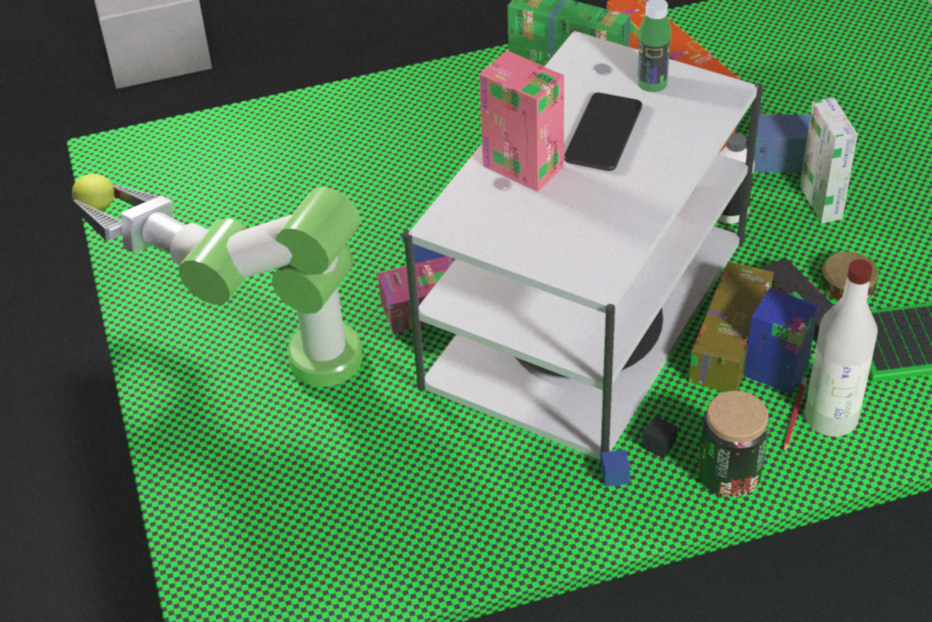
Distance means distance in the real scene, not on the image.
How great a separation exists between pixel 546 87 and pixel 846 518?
1.252 m

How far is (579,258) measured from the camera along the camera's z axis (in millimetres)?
2103

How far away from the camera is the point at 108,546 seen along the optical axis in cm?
298.4

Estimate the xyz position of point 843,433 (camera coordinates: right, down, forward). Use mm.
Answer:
(536, 174, 2282)

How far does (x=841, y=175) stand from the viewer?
8.254 ft

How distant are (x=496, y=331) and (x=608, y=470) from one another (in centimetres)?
24.5

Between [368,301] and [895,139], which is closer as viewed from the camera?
[368,301]

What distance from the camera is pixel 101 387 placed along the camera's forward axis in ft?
10.686

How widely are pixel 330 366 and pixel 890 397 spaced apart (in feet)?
2.674

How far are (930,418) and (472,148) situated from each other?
899 millimetres

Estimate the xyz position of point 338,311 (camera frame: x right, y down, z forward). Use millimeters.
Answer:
(-185, 1, 2326)

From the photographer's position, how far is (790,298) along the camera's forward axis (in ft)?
7.519

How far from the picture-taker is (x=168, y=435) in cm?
233.2

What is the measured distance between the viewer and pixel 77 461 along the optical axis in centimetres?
312.7

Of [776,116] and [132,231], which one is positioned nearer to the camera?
[132,231]

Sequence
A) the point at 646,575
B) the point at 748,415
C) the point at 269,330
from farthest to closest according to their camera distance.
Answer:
1. the point at 646,575
2. the point at 269,330
3. the point at 748,415

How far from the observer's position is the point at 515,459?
227.7 centimetres

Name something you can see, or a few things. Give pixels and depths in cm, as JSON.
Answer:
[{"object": "pencil", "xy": [794, 414], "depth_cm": 230.6}, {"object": "bottle", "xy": [842, 357], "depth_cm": 216.6}]
